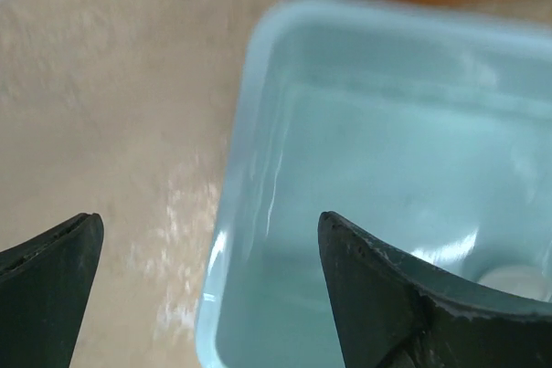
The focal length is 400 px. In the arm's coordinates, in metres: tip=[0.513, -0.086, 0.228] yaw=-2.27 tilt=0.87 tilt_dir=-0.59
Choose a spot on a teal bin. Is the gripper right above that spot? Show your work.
Teal bin: at (423, 121)
Where the gripper would land: (227, 203)
Gap right in the image ≈ 0.148 m
Gap up in the image ≈ 0.056 m
Image right, in the arm's axes = (cos(yaw), sin(yaw)) = (cos(-2.27), sin(-2.27)) = (-0.644, -0.765)
Image up, in the arm's axes = (-sin(yaw), cos(yaw)) = (0.765, -0.644)
Move = gap right * image right + gap up * image up = 0.148 * (-0.644, -0.765) + 0.056 * (0.765, -0.644) = (-0.052, -0.149) m
Target = tip + move = (0.513, -0.086) + (-0.052, -0.149) = (0.461, -0.235) m
Distance to move = sqrt((-0.052)^2 + (-0.149)^2) = 0.158 m
Lined up (within 0.02 m)? 0.158 >= 0.02, so no
